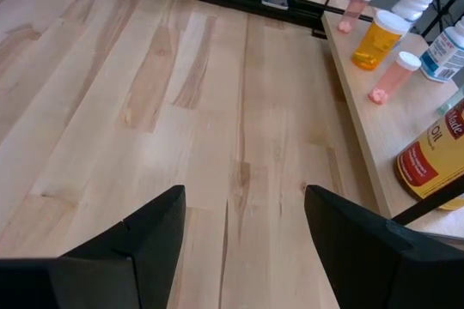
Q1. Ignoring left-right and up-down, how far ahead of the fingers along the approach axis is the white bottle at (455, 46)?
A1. ~30.9 cm

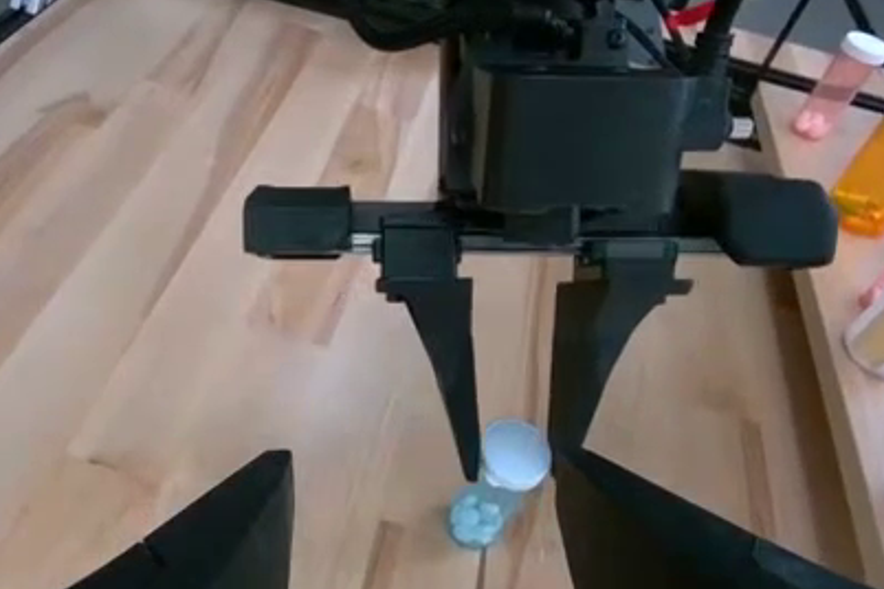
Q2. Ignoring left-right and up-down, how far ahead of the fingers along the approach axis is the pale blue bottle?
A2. ~14.5 cm

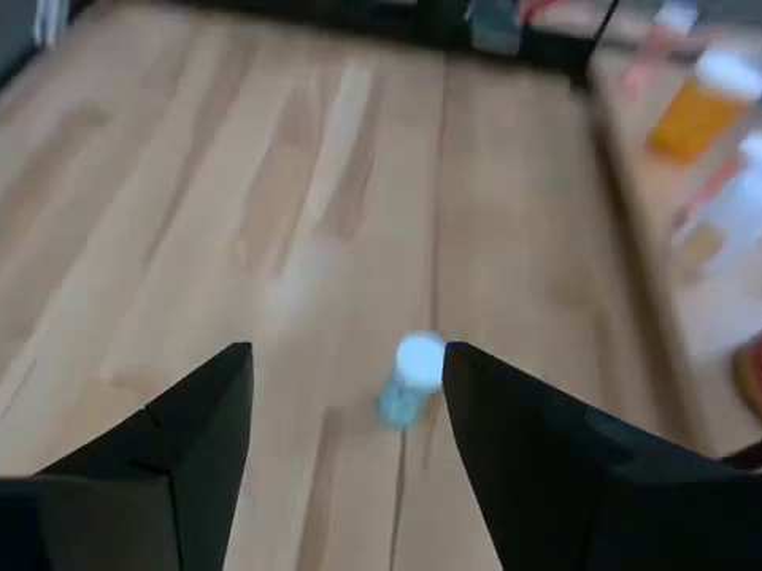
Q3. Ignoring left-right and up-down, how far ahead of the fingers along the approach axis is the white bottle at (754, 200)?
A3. ~18.1 cm

